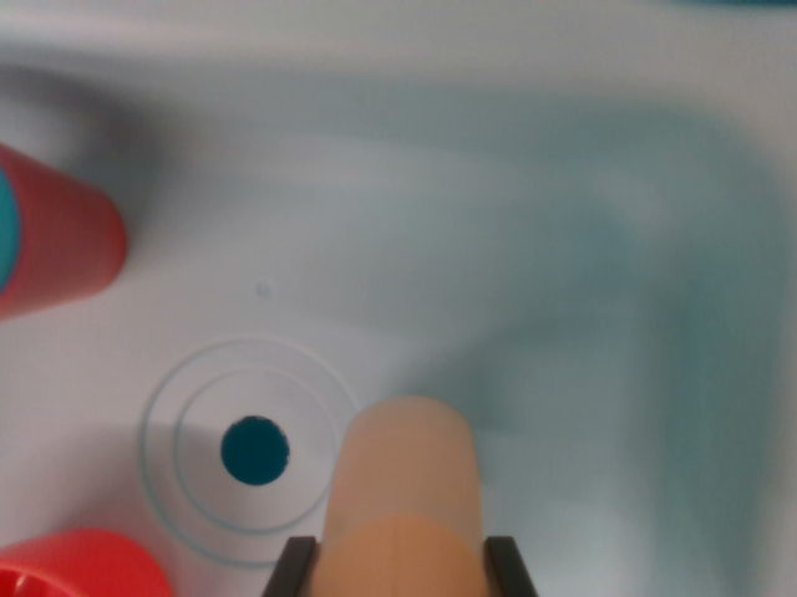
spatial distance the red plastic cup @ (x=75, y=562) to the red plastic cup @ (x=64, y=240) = 7.0 cm.
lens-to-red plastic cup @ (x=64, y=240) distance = 15.5 cm.
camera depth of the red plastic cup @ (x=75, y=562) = 16.7 cm.
